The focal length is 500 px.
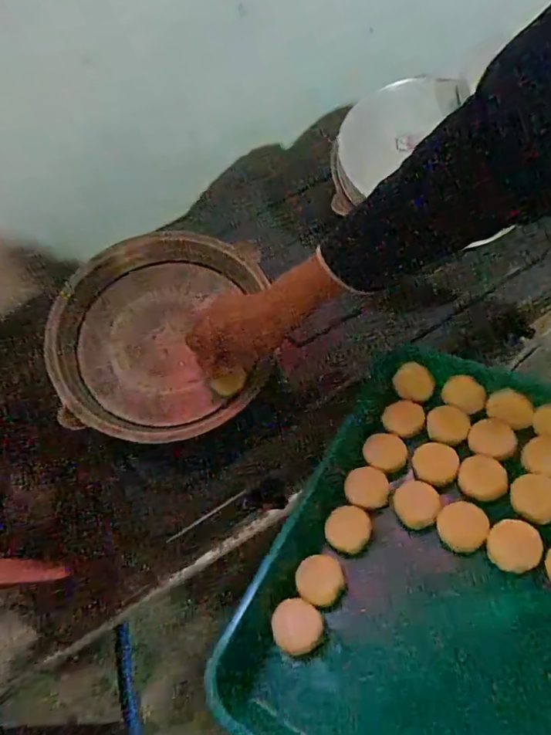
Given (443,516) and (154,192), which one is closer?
(443,516)

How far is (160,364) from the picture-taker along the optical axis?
574 mm

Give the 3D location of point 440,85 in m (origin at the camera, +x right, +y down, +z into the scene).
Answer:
(0.215, -0.368, 0.653)

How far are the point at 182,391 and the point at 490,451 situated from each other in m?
0.323

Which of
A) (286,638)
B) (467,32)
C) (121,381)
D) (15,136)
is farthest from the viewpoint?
(467,32)

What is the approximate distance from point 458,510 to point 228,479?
26.2cm

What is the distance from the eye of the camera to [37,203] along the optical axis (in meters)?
0.817

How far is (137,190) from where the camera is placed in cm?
86.5

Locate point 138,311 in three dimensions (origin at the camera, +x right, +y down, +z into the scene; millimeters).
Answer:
(-162, -66, 591)

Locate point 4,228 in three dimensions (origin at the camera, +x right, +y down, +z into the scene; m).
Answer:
(-0.451, -0.232, 0.832)

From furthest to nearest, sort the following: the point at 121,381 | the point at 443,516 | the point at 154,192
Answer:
1. the point at 154,192
2. the point at 121,381
3. the point at 443,516

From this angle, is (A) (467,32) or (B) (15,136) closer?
(B) (15,136)

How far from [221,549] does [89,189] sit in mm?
607

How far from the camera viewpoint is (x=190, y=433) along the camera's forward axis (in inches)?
20.74

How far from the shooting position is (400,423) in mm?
480

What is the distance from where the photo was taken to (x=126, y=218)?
902 mm

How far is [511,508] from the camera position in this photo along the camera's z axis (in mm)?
408

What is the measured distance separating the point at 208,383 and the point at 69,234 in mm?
503

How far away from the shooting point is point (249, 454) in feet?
1.881

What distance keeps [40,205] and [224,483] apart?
56.8cm

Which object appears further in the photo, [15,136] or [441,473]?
[15,136]

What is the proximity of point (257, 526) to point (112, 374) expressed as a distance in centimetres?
27.5

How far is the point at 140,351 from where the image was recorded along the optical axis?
0.576 metres
